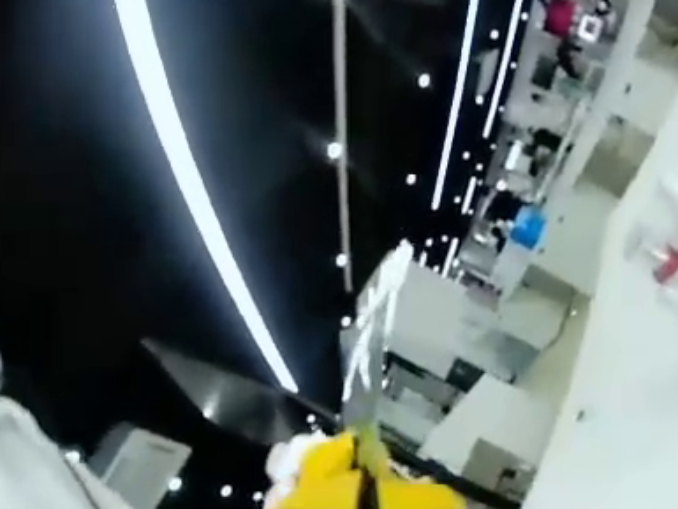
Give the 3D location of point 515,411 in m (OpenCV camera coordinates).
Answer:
(1.062, 0.924, 1.894)

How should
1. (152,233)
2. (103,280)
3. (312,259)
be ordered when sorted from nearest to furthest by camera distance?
(103,280) → (152,233) → (312,259)

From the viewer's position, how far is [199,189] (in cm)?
191.9

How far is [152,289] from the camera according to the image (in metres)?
2.432

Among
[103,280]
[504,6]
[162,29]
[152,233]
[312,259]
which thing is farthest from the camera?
[504,6]

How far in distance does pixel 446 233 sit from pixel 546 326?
2.213m

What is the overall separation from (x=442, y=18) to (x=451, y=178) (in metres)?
2.419

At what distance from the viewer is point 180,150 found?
167.7 centimetres

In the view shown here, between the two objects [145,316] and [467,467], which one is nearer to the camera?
[467,467]

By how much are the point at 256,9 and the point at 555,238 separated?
2.781m

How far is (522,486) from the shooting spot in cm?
167.4

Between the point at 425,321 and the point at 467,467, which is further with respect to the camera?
the point at 425,321

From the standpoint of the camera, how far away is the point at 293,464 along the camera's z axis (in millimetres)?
248

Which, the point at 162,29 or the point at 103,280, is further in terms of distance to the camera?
the point at 103,280

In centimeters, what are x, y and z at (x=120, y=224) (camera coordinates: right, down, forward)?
(-137.5, -23.5, 203.8)

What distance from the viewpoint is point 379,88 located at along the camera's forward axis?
3.561 meters

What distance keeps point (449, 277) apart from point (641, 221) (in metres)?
5.071

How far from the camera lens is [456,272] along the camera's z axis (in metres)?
5.075

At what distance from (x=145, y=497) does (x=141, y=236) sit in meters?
2.240

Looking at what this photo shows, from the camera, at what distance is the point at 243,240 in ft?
9.889

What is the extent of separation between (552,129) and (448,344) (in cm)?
343.0

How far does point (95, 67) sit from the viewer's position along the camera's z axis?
145.6cm

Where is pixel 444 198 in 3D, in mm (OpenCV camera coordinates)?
(1541, -864, 5279)
